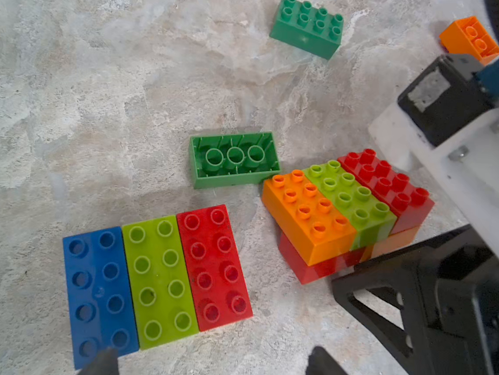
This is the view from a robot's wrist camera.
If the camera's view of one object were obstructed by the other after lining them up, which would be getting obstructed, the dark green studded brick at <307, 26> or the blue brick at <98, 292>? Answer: the dark green studded brick
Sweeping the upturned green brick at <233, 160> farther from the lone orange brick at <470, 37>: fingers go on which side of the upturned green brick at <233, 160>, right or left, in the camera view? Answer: right
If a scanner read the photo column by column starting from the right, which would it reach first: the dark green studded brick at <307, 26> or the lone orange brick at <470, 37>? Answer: the lone orange brick
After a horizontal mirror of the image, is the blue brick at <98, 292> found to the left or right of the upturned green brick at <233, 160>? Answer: right
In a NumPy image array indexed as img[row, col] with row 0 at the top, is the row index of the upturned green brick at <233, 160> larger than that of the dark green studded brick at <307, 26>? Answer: yes
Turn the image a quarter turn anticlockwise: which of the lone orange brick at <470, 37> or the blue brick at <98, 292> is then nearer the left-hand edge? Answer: the lone orange brick
